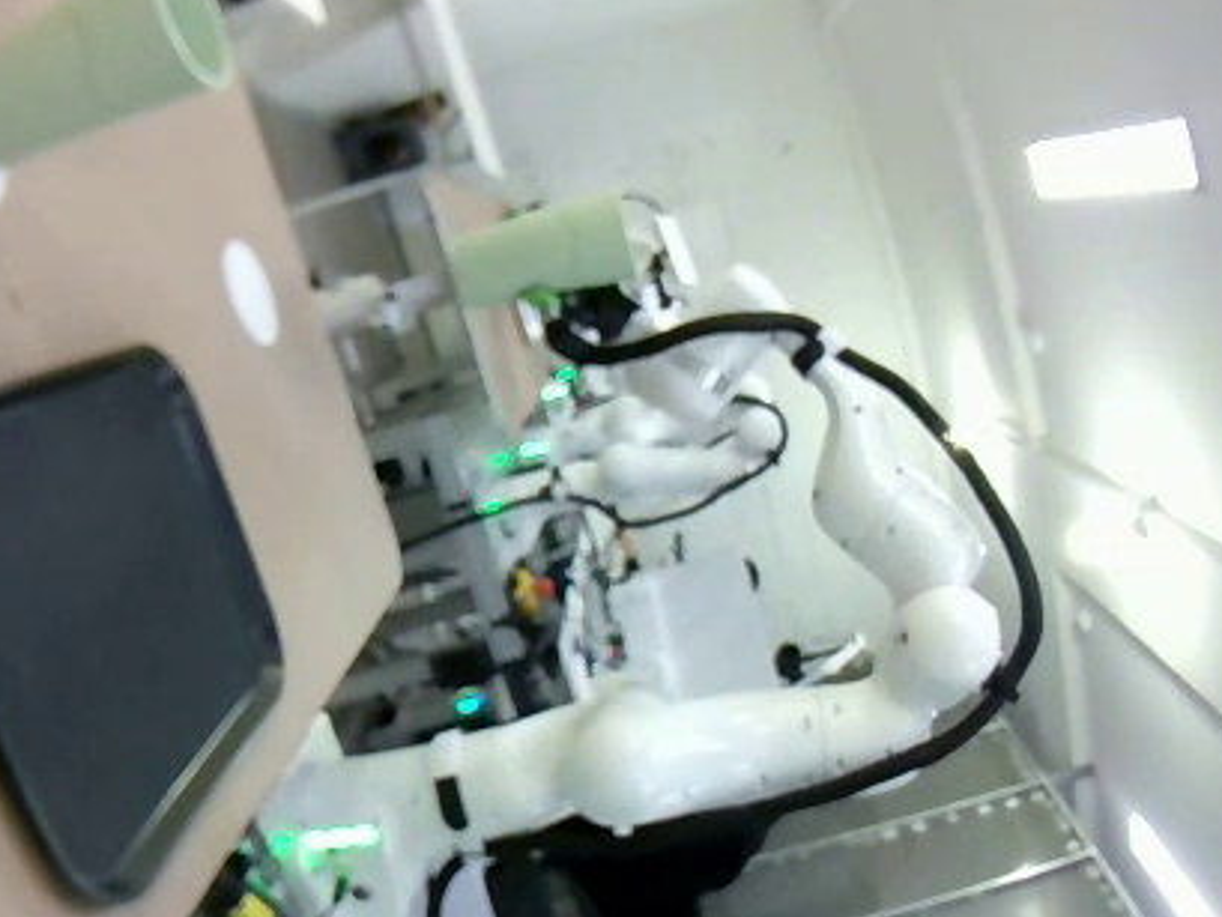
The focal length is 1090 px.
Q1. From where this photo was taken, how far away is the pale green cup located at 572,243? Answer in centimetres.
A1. 96.1 centimetres, roughly.

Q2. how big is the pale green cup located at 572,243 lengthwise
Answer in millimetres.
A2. I make the pale green cup located at 572,243 about 165 millimetres.

